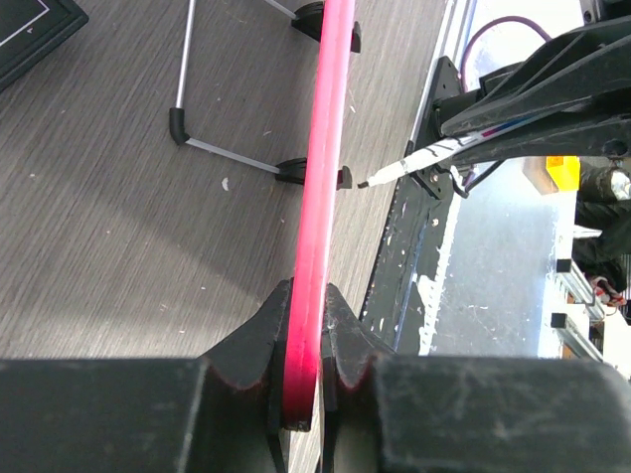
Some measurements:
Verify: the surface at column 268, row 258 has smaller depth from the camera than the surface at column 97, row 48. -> Nope
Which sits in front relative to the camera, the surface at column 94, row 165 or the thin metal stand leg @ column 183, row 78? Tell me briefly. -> The closer one is the surface at column 94, row 165.
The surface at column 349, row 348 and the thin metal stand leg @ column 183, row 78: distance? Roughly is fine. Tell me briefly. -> Approximately 290 mm.
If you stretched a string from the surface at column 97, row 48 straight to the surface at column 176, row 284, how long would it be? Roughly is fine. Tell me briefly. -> I'd say 165 mm.
